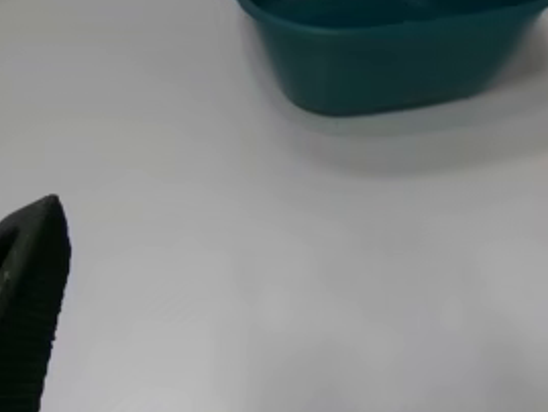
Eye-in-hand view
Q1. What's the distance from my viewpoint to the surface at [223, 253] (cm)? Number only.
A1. 34.6

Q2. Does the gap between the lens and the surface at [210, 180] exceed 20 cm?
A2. Yes

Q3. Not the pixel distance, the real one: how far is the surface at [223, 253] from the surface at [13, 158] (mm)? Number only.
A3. 158

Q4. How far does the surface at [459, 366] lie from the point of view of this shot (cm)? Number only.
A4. 29.6

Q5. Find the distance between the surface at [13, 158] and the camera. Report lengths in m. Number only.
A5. 0.406

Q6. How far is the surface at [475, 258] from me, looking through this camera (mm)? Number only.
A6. 342

